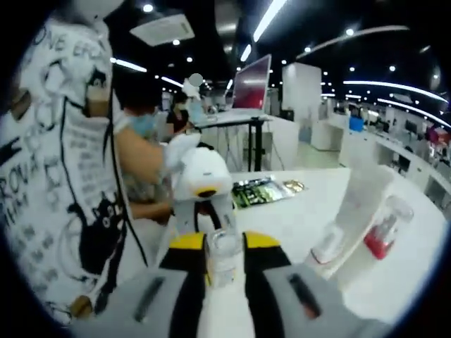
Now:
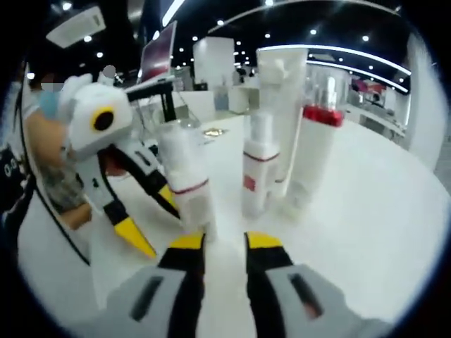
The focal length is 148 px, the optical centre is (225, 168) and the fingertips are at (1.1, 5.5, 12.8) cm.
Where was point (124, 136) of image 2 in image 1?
[218, 198]
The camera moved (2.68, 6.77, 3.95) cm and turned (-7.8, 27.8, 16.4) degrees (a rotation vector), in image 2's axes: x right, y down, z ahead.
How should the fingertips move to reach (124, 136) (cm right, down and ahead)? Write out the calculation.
In image 1: (218, 198)
Lens distortion: too large to triangulate
Estimated depth ≈ 14.5 cm
Right of the camera ≈ -12.3 cm
Down from the camera ≈ -3.8 cm
From the fingertips = (right, down, depth) − fingertips = (-12.3, -3.8, 14.5) − (1.1, 5.5, 12.8) = (-13.4, -9.3, 1.7) cm
Between the fingers? no
